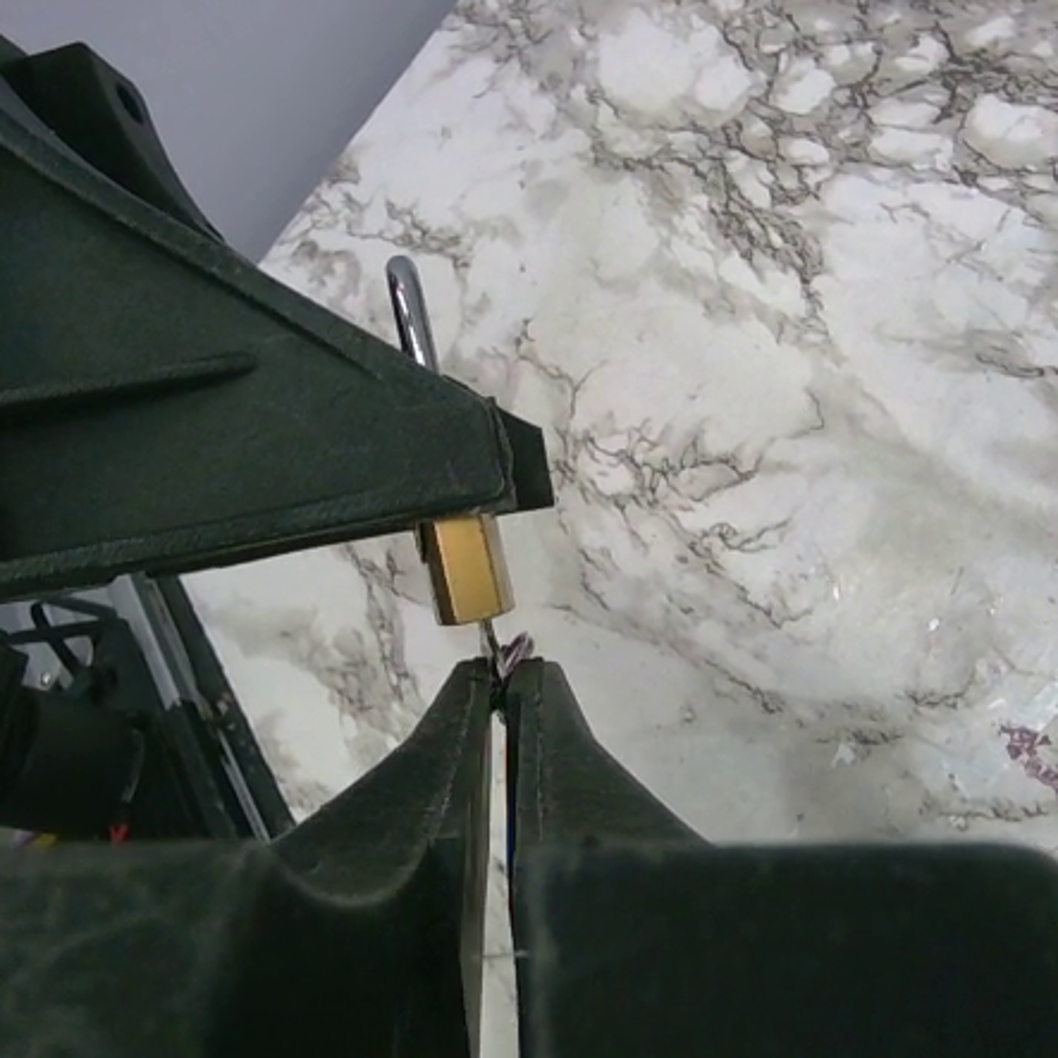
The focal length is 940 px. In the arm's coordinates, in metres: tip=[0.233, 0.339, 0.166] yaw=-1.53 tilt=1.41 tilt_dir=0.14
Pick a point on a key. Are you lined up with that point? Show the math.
Key: at (495, 657)
Going straight down, the gripper lands at: (517, 683)
Gap right in the image ≈ 0.002 m
Gap up in the image ≈ 0.001 m
Image right, in the arm's axes = (cos(yaw), sin(yaw)) = (cos(-1.53), sin(-1.53)) = (0.041, -0.999)
Image up, in the arm's axes = (-sin(yaw), cos(yaw)) = (0.999, 0.041)
Move = gap right * image right + gap up * image up = 0.002 * (0.041, -0.999) + 0.001 * (0.999, 0.041) = (0.001, -0.002) m
Target = tip + move = (0.233, 0.339) + (0.001, -0.002) = (0.234, 0.337) m
Distance to move = sqrt(0.001^2 + (-0.002)^2) = 0.002 m
Lined up (within 0.02 m)? 0.002 < 0.02, so yes
